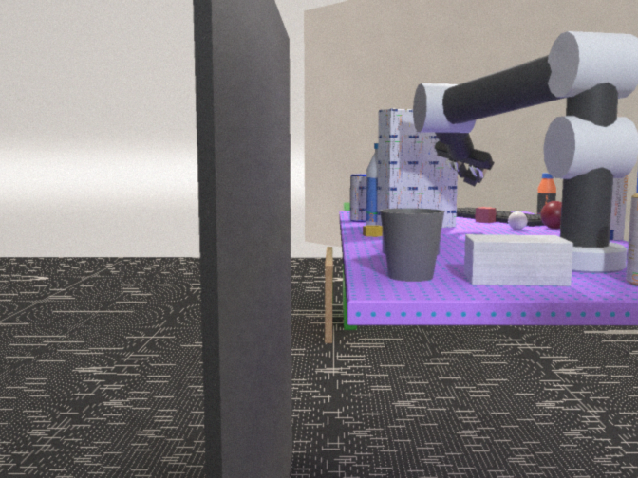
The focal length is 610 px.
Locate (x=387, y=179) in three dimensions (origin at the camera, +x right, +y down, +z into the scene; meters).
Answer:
(0.155, -0.133, 1.373)

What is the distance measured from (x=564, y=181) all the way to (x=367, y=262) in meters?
0.329

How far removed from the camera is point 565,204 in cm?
92.5

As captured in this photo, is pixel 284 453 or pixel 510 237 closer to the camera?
pixel 510 237

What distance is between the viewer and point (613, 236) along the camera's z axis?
1.234 m

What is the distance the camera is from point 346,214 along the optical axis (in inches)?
69.53

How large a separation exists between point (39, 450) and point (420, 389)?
4.689 ft

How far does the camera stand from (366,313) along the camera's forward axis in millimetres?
724

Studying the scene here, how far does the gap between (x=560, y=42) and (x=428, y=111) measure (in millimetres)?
301

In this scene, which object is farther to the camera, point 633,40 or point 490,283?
point 633,40

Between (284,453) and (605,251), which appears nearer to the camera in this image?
(605,251)

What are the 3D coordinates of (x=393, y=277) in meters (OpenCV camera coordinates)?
(0.103, 0.053, 0.845)

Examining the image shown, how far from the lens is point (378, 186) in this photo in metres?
1.409

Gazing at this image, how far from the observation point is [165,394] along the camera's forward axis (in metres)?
2.538

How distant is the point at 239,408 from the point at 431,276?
1.084ft

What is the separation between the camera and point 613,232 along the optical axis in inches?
48.55

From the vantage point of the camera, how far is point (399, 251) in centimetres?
82.7
